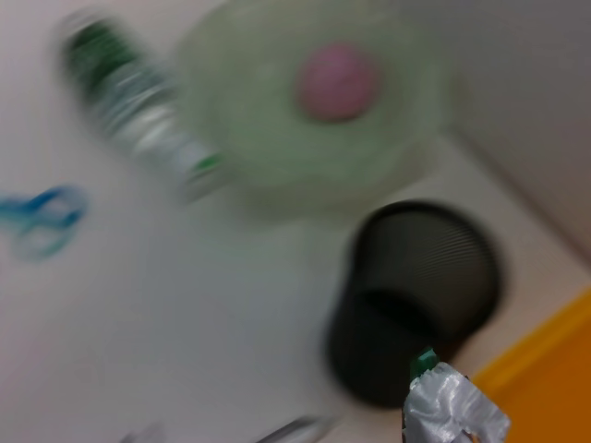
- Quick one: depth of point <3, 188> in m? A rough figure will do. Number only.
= 0.43
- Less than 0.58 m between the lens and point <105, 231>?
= yes
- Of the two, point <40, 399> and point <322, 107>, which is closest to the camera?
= point <40, 399>
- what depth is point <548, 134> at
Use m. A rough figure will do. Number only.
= 0.42
